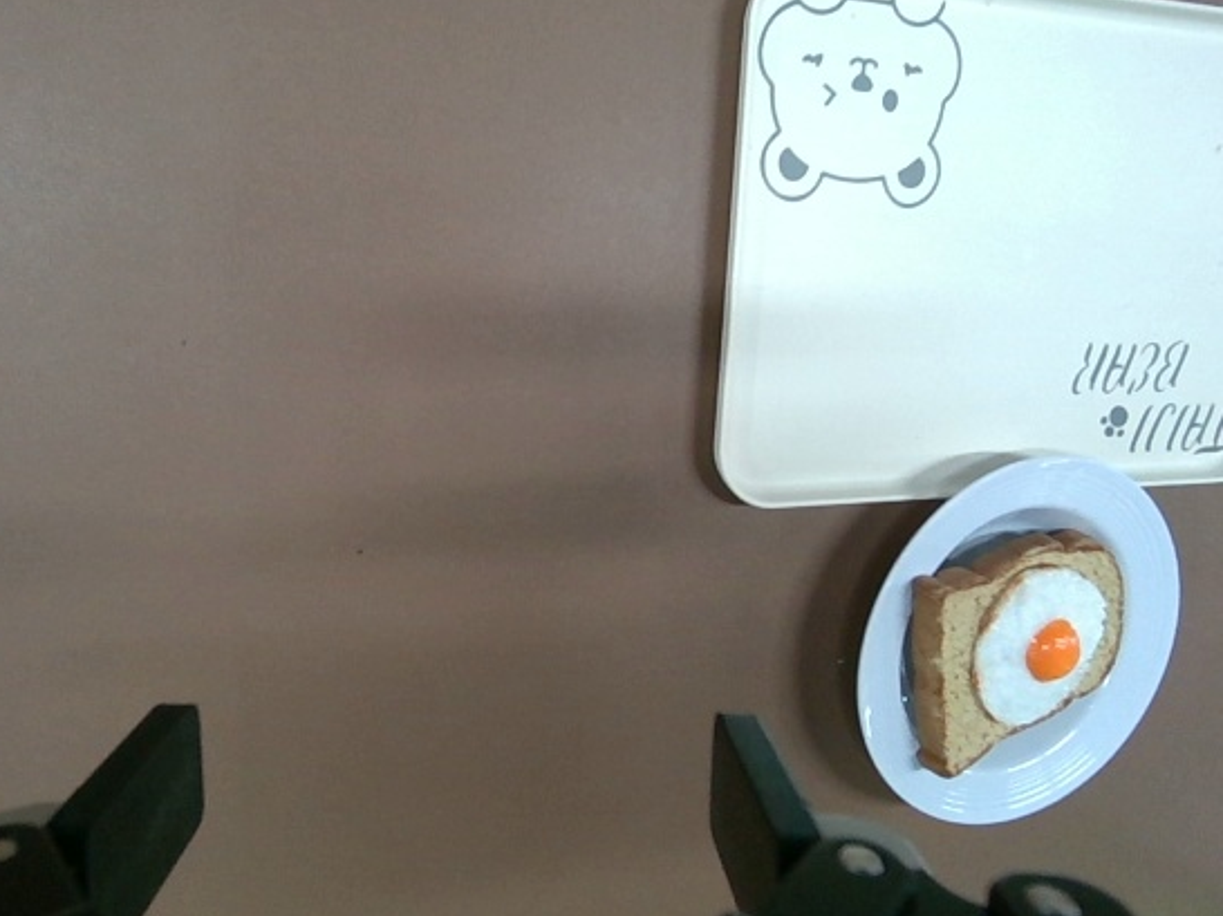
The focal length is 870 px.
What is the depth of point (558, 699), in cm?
44.9
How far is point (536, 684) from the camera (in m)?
0.444
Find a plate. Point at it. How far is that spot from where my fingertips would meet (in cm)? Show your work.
Where the fingertips would meet: at (459, 756), depth ≈ 16.4 cm
Plate: at (1047, 760), depth ≈ 51.5 cm
Forward = object depth - fingertip depth = 51.5 - 16.4 = 35.1 cm
Right of the fingertips ≈ 33.0 cm
Down from the fingertips ≈ 13.6 cm
Distance = √(forward² + right² + down²) = √(35.1² + 33.0² + 13.6²) = 50.1 cm
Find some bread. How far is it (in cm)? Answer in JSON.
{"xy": [977, 699], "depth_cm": 46.8}
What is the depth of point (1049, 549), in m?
0.471
